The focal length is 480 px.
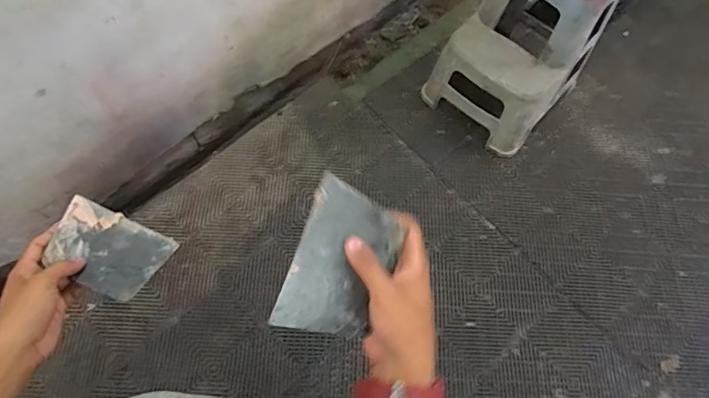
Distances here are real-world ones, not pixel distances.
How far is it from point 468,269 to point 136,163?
3.974ft

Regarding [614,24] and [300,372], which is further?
[614,24]

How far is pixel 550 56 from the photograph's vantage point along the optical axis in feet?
5.192

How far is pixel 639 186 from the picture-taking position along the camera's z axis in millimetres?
1771

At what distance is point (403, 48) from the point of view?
2.047 meters

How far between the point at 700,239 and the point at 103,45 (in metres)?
2.011

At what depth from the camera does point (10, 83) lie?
118.4 cm

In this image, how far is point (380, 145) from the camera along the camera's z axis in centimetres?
186.3

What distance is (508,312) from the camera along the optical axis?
1615 mm

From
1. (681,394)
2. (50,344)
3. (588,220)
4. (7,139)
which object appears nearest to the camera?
(50,344)

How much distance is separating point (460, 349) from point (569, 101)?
3.574 ft

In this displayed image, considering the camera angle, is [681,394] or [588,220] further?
[588,220]

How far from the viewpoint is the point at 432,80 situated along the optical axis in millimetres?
1808

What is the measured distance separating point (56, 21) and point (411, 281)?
1.144m

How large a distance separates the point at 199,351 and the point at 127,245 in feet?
3.378

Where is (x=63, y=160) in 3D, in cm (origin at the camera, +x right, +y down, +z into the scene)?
(-88.8, -11.7, 147.7)

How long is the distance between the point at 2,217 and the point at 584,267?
6.179 feet

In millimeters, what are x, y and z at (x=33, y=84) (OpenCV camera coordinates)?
(-818, -292, 1233)

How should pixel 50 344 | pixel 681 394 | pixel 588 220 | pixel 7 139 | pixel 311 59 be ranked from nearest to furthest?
pixel 50 344 < pixel 7 139 < pixel 681 394 < pixel 588 220 < pixel 311 59

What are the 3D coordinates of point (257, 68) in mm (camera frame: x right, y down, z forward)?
(-353, -477, 1765)

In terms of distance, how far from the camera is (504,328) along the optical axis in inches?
62.54

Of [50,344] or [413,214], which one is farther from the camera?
[413,214]

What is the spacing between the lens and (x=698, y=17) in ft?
6.874
